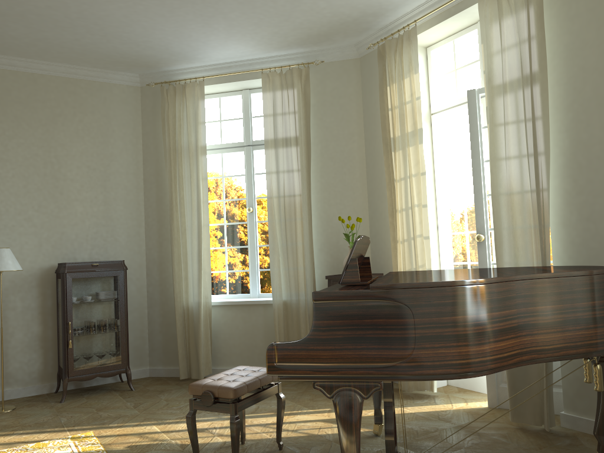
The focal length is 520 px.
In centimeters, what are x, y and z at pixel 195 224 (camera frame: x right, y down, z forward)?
(-120, -2, 592)

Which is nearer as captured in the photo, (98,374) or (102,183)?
(98,374)

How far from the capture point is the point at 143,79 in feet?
20.7

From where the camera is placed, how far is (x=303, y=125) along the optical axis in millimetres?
5748

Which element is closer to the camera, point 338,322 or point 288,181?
point 338,322

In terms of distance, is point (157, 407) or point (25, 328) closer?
point (157, 407)

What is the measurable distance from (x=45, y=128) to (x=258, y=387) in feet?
13.5

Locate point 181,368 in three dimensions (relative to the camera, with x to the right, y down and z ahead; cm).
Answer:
(-135, 158, 584)

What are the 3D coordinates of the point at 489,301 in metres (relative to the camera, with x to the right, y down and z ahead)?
(0.90, 0.36, 2.49)

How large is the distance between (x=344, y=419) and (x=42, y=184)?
4.67m

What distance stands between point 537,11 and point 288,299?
359cm

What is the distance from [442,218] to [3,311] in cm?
461

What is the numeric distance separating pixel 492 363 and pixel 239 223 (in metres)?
4.28

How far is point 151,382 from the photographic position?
5.87 metres

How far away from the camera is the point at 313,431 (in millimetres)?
3971

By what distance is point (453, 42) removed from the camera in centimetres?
505

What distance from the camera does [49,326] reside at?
567cm

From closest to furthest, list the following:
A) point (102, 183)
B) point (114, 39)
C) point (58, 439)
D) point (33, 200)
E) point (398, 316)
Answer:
point (398, 316), point (58, 439), point (114, 39), point (33, 200), point (102, 183)

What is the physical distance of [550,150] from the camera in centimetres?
373

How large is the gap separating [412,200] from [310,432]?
2.24m

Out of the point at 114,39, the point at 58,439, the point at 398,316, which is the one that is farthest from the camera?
the point at 114,39

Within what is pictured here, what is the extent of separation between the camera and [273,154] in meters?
5.85

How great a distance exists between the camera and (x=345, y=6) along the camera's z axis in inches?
189
